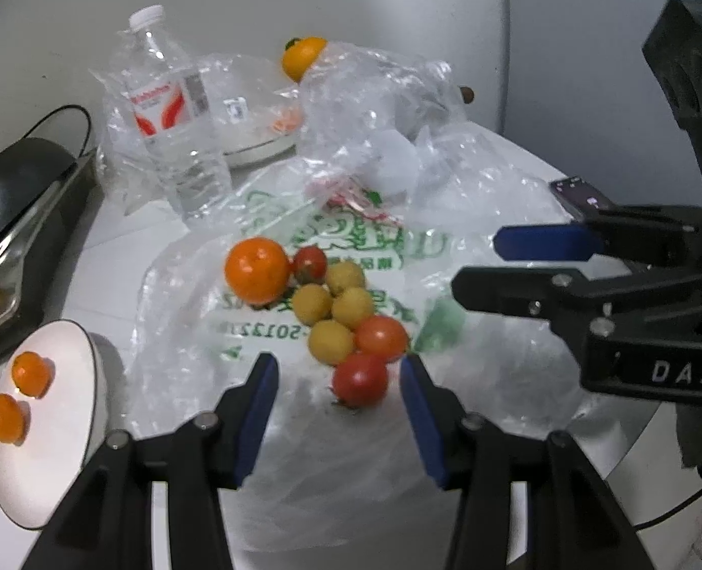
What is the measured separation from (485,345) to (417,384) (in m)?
0.09

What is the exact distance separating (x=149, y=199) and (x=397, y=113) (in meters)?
0.33

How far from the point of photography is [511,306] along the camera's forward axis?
0.10m

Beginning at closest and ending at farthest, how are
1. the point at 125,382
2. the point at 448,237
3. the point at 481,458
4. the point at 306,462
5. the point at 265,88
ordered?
the point at 481,458 < the point at 306,462 < the point at 125,382 < the point at 448,237 < the point at 265,88

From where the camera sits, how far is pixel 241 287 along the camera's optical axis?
186 mm

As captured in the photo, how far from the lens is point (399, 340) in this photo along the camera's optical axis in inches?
6.36

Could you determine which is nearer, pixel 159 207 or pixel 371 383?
pixel 371 383

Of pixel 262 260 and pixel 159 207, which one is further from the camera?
pixel 159 207

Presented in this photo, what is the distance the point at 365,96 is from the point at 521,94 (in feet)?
1.41

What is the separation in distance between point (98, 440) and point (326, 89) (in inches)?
11.92

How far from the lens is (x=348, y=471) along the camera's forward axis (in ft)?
0.43

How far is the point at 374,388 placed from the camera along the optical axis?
0.14 meters

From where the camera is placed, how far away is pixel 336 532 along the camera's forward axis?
0.11 m

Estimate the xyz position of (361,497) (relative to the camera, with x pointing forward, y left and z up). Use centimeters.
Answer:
(12.2, -0.6, -10.1)

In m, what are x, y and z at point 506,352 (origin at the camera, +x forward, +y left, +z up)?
(0.165, -0.093, -0.040)

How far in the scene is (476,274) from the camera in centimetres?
11.4

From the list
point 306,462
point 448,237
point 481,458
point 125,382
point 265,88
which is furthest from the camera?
point 265,88

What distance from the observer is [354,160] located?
214mm

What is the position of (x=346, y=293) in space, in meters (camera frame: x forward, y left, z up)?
(0.180, 0.002, -0.005)

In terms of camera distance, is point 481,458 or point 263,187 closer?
point 481,458

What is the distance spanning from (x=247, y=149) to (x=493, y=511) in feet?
1.25

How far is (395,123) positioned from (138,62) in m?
0.23

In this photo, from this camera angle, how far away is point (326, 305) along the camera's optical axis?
0.18m
